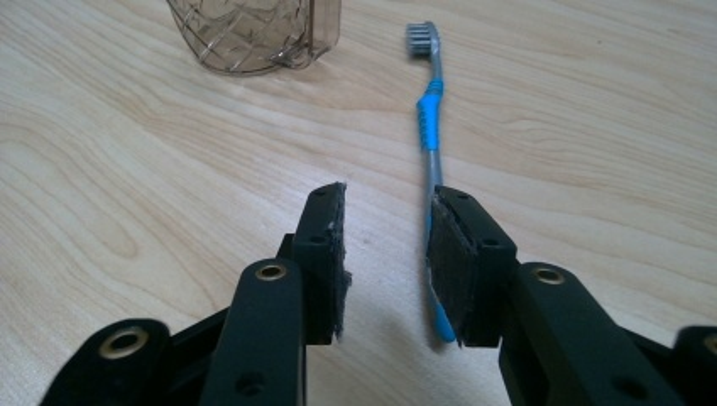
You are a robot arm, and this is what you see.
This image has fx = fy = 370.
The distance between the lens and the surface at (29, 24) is 0.231 m.
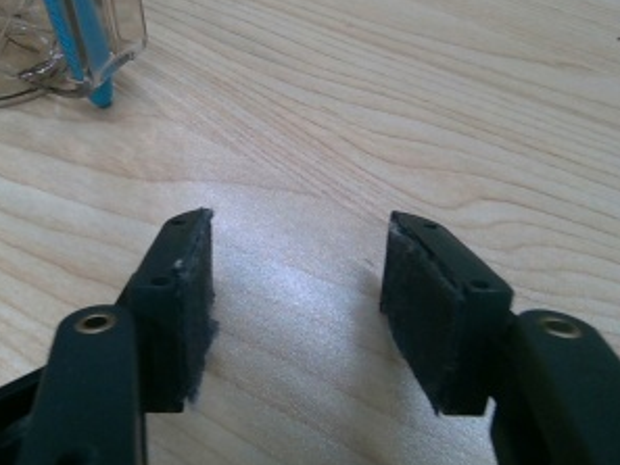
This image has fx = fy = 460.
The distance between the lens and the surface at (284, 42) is 0.156 m.
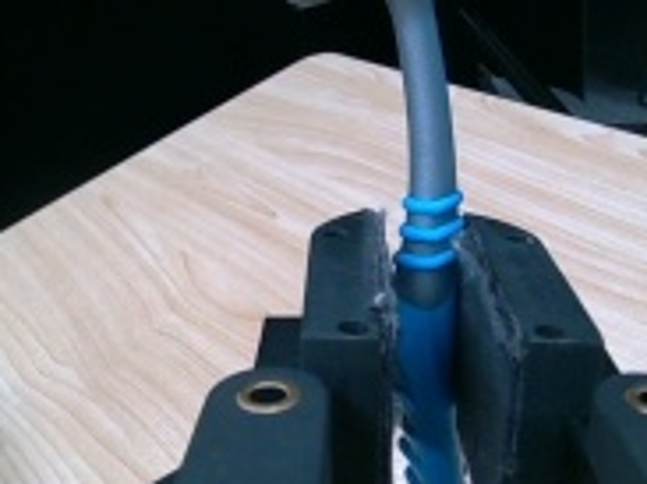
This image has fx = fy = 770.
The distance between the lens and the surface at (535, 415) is 0.076 m.
